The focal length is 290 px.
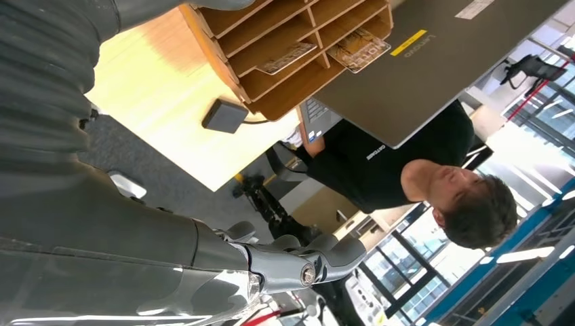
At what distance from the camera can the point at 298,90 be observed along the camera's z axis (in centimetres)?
35.0

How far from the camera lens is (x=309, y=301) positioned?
1770 mm

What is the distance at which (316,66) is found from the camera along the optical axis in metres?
0.358

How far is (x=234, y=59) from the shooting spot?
30.6cm

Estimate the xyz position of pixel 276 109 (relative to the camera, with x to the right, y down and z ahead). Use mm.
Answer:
(-12, -67, 344)

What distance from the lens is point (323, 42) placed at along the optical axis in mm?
331

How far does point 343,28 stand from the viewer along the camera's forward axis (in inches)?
13.14

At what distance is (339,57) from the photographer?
0.344 metres

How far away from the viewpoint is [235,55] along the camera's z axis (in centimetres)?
30.8

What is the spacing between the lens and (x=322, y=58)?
13.55 inches
